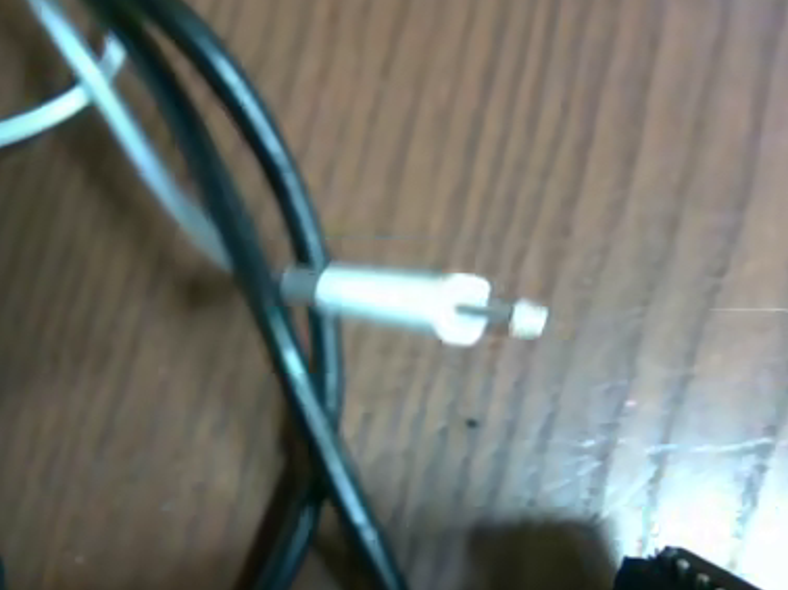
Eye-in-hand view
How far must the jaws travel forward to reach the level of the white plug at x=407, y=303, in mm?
About 13 millimetres, forward only.
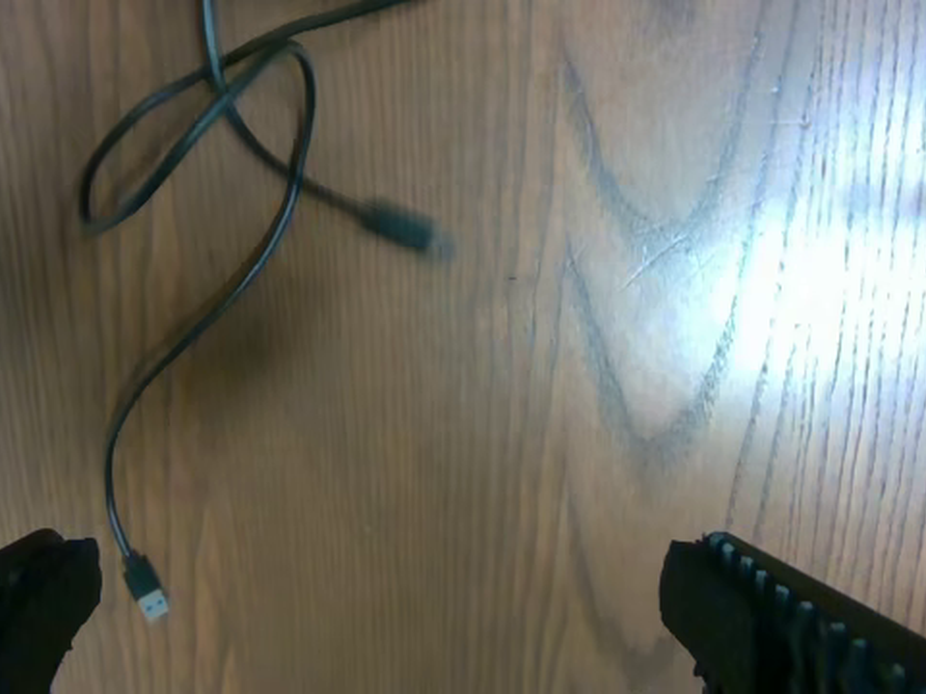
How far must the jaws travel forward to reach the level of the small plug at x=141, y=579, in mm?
About 183 millimetres, forward only.
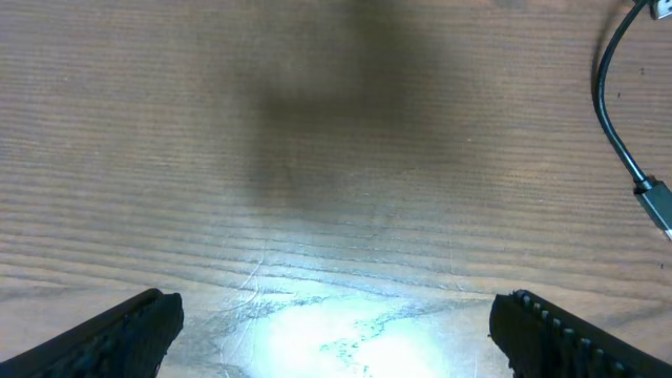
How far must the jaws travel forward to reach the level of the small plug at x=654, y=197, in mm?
About 111 millimetres, forward only.
